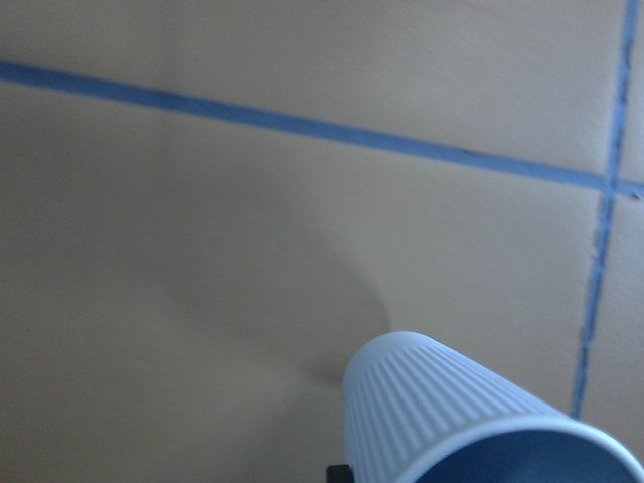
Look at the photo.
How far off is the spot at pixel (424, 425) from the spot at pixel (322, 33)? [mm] ~201mm
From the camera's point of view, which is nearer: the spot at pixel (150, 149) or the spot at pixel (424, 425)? the spot at pixel (424, 425)
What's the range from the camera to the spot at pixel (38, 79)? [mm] ~224mm
